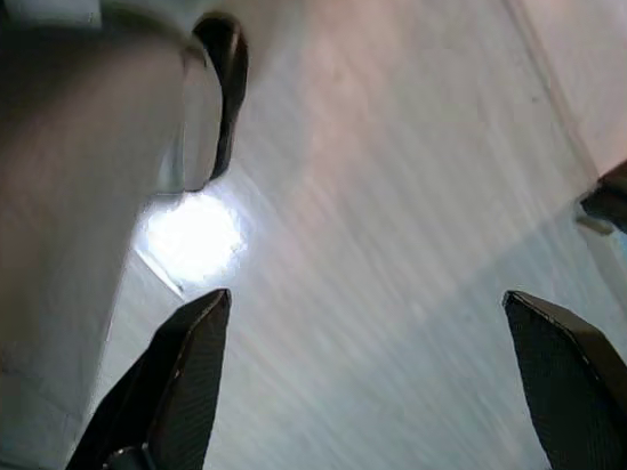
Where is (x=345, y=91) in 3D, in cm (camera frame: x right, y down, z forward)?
(4.1, -18.2, 59.1)

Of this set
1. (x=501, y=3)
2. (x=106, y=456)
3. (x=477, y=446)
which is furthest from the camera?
(x=477, y=446)

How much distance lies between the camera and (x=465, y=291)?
67.5 cm

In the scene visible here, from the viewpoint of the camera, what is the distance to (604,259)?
66.8cm

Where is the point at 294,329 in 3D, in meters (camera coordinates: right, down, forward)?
(-0.028, 0.137, 0.672)

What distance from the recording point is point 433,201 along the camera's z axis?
63.8 cm

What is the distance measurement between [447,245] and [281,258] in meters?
0.24

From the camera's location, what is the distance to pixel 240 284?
65.1cm

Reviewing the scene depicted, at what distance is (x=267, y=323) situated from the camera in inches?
26.26

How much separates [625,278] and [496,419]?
31.8 centimetres

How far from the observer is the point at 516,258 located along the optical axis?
2.192ft

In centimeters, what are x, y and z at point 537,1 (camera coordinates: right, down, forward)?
(28.5, -29.6, 58.0)

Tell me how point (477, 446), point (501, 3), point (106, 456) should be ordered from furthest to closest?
point (477, 446) → point (501, 3) → point (106, 456)

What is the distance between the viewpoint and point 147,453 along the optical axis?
6.6 centimetres

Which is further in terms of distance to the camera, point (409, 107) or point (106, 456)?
point (409, 107)

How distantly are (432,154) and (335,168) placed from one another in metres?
0.13

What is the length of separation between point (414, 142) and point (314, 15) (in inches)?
7.90

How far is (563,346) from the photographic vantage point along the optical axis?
0.09 metres

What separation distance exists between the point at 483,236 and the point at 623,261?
0.22 m

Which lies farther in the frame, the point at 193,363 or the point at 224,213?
the point at 224,213

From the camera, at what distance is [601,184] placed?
67.2 cm

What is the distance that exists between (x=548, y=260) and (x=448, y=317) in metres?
0.17

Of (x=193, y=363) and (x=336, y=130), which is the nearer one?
(x=193, y=363)
